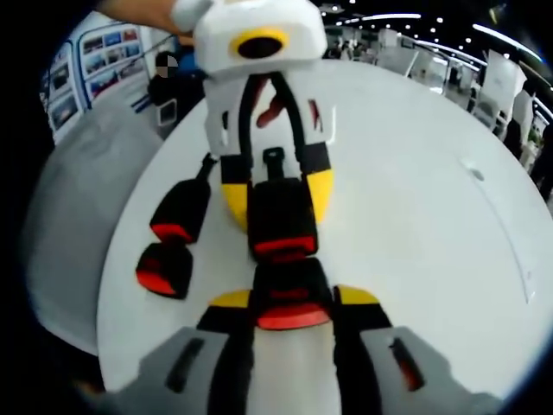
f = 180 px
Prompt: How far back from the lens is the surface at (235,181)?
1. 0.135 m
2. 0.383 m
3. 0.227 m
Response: 1

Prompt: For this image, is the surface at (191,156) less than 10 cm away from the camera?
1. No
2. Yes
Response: 1

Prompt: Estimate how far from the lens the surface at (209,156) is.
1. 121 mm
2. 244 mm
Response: 2

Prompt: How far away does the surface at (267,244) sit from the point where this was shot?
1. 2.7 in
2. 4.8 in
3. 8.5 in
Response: 2

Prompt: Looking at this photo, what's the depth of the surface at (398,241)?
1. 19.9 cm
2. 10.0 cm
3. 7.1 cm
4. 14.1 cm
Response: 4

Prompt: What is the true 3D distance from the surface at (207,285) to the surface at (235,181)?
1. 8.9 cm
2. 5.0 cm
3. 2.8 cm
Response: 1

